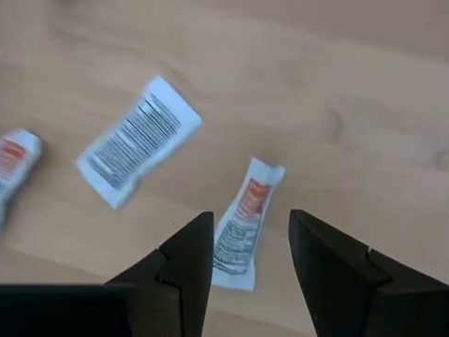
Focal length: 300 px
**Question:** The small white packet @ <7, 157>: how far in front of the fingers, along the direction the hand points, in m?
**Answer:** Roughly 0.05 m ahead of the tips.

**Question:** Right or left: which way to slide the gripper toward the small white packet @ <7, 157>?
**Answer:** Easy: left.

